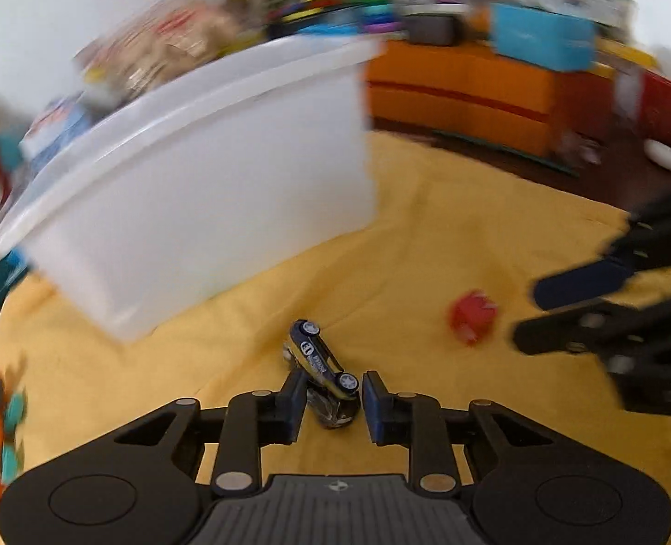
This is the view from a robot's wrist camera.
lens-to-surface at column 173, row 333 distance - 23.0 cm
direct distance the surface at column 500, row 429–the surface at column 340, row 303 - 14.7 cm
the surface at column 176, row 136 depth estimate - 15.7 cm
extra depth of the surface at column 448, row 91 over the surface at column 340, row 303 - 12.3 cm
